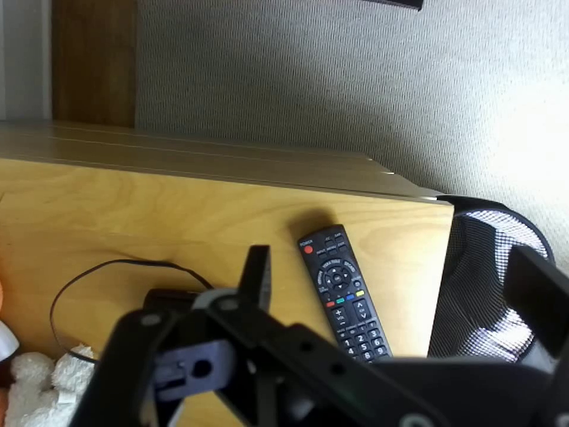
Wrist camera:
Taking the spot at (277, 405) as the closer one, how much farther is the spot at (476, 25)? 98.6 cm
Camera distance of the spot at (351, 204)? 44.4 cm
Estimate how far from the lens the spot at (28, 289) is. 48.3 cm
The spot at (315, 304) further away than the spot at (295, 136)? nope
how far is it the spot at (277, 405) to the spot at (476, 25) 121.7 cm
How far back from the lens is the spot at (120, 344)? 10.1 cm
